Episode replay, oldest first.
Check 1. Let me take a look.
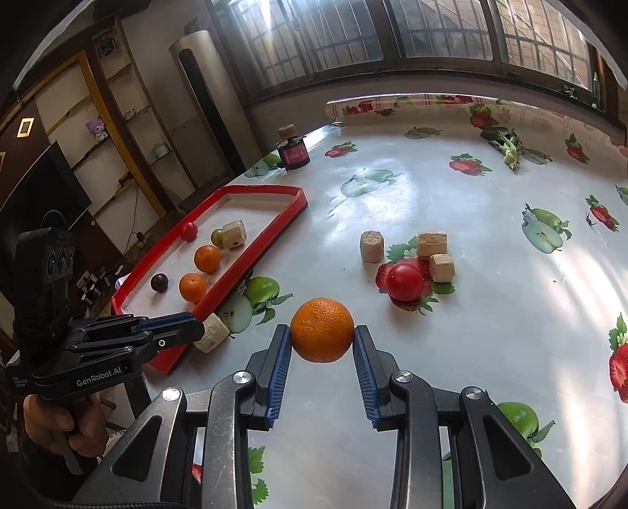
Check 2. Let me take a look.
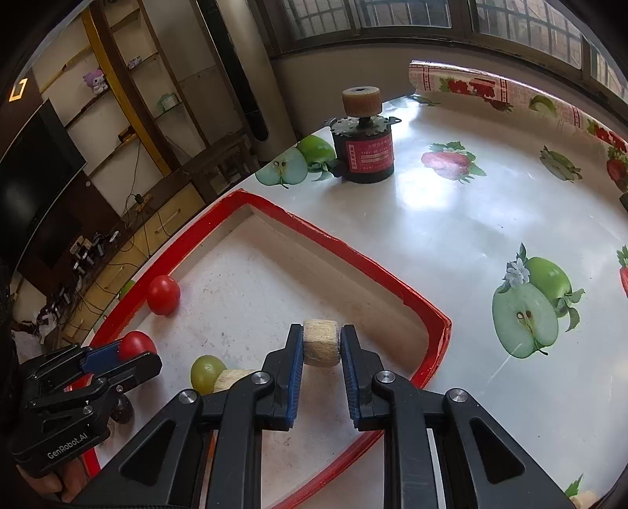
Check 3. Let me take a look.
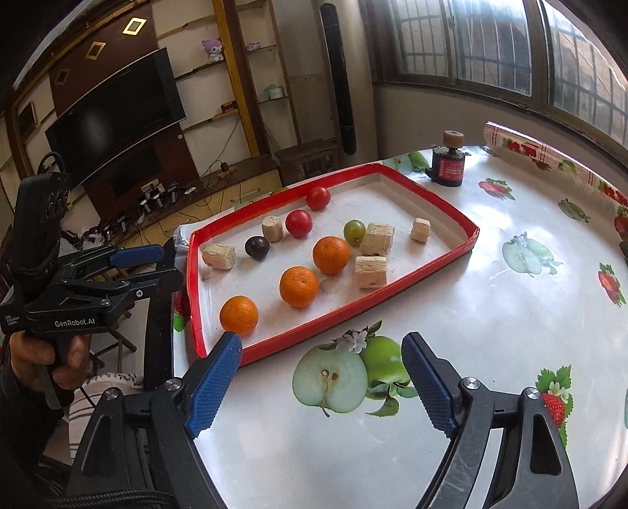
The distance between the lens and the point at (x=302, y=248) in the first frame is 28.6 cm.
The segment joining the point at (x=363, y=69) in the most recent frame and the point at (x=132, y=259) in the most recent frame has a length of 199.1 cm.
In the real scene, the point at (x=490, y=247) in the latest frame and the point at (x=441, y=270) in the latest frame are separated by 8.2 cm, point to point.
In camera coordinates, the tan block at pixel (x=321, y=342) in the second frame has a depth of 11.6 cm.
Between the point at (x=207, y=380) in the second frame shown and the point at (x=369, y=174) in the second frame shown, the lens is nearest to the point at (x=207, y=380) in the second frame shown.
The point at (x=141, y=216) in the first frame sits 167.0 cm from the camera.
